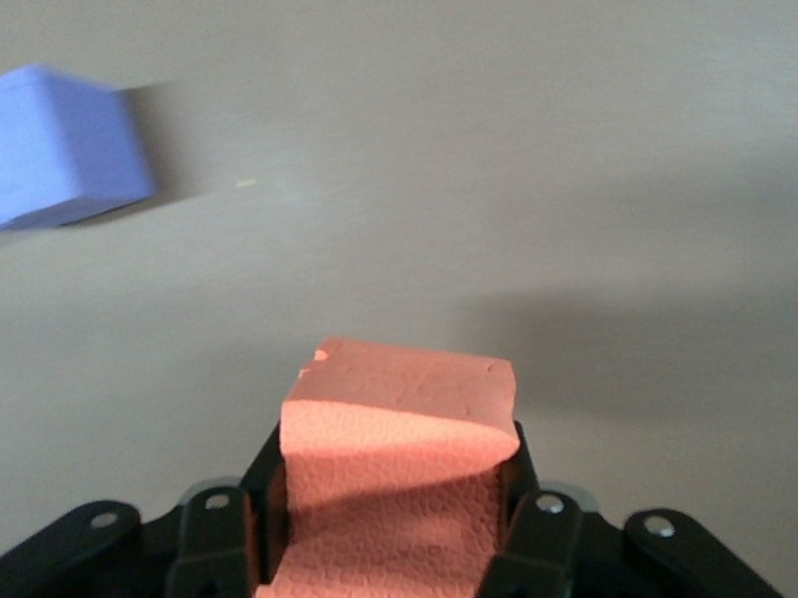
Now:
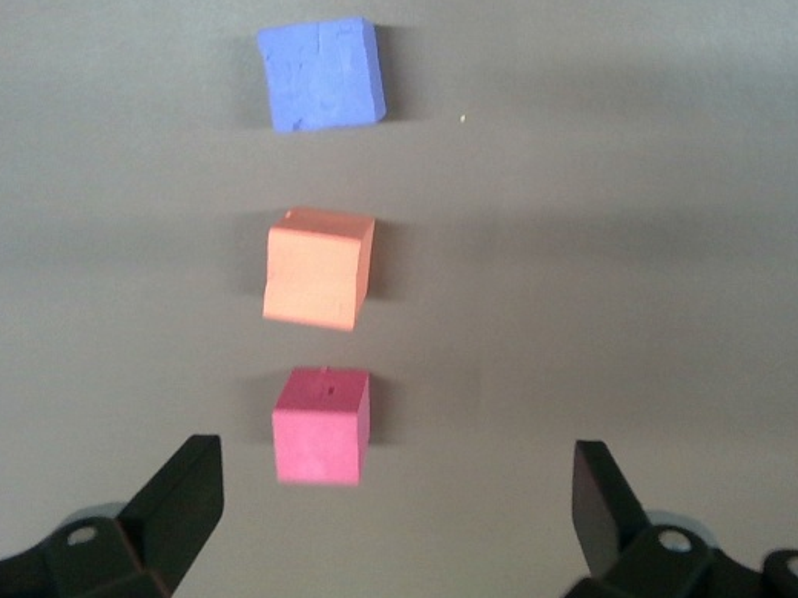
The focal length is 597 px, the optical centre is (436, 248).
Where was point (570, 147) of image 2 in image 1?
[399, 194]
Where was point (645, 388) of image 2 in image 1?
hidden
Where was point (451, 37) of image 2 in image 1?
[214, 84]
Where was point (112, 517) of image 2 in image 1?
on the gripper
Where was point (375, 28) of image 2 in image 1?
[119, 93]
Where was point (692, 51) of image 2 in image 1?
[529, 33]
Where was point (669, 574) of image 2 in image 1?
on the gripper
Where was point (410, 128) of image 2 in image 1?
[187, 209]
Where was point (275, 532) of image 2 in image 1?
out of view
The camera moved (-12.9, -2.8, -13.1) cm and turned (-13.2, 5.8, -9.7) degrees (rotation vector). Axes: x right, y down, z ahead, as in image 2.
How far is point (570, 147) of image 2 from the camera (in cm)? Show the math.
Match in image 1: (399, 194)
Lens distortion: small
With the camera's turn undone = (399, 194) rotated by (13.2, -5.8, 9.7) degrees = (357, 38)
Disparity in x = 357 − 570 = -213 px
Pixels from centre = 357 − 436 = -79 px
Depth = (focal length × move right − pixels from centre × move ahead) ÷ disparity = (597 × (-12.9) − (-79) × (-13.1)) ÷ (-213) = (-7701.3 − 1034.9) ÷ (-213) = -8736.2 ÷ (-213) = 41.0 cm
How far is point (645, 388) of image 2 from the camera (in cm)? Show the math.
Match in image 1: hidden, so can't triangulate
Estimated depth ≈ 46.3 cm
